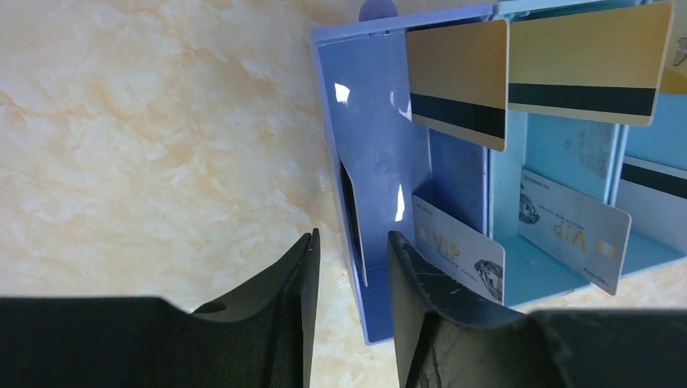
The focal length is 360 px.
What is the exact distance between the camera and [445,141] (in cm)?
21.3

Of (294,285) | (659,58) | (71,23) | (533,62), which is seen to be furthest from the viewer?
(533,62)

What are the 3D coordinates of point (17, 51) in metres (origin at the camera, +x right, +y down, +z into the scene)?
(-0.164, -0.072, 0.184)

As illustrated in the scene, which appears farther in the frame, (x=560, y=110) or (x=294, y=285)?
(x=560, y=110)

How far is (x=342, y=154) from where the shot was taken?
230 mm

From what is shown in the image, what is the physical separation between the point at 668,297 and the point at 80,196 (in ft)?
1.691

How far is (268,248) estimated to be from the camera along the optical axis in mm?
250

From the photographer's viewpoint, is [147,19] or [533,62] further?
[533,62]

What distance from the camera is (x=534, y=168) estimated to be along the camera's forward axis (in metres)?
0.248

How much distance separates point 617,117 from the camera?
17.6 centimetres

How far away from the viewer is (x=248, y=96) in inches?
8.32

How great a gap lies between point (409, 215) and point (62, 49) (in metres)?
0.223

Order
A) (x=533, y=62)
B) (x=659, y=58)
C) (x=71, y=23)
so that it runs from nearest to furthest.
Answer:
1. (x=659, y=58)
2. (x=71, y=23)
3. (x=533, y=62)

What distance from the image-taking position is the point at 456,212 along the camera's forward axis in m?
0.218

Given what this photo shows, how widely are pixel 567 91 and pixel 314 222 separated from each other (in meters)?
0.173

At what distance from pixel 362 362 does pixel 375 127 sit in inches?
7.97

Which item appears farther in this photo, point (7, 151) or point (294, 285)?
point (7, 151)

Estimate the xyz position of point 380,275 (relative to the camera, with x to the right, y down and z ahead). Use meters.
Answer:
(0.026, 0.058, 0.256)

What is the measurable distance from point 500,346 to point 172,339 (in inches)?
1.38

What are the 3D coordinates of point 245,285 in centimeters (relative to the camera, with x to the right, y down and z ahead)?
(-2.4, 2.3, 9.0)

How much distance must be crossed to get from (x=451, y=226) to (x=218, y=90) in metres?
0.157

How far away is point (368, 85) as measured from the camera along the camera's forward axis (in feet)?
0.716

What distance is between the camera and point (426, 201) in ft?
0.823
